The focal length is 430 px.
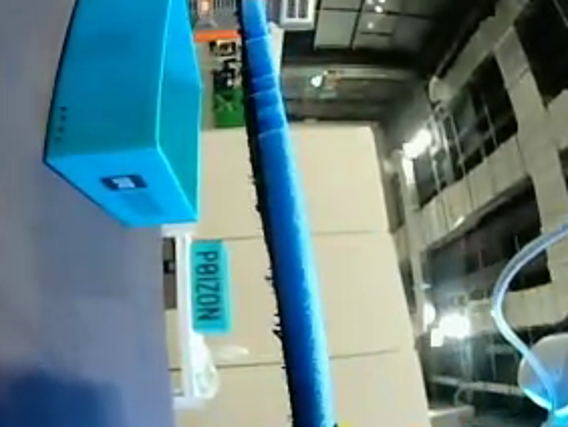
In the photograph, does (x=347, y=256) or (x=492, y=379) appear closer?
(x=347, y=256)

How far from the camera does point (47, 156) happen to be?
1.433ft

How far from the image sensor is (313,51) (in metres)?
8.253

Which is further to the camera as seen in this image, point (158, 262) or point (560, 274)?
point (560, 274)

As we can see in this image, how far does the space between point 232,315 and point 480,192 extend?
5203mm

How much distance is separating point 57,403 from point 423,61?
9.221 m

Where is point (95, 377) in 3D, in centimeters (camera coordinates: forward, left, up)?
(52.8, 27.2, -22.2)

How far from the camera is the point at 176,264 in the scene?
1839 millimetres

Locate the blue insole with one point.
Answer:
[289, 234]

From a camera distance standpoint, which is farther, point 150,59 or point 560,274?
point 560,274

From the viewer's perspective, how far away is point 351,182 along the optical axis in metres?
2.833

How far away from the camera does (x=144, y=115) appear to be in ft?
1.477

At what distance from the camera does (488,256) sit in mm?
6214

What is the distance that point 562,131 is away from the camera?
15.104 feet

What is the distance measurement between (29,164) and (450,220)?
7.257m

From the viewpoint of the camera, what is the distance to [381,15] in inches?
296.73

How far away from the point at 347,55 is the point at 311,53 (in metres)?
0.737

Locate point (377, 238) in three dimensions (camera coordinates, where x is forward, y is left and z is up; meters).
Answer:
(2.660, -0.594, -0.157)
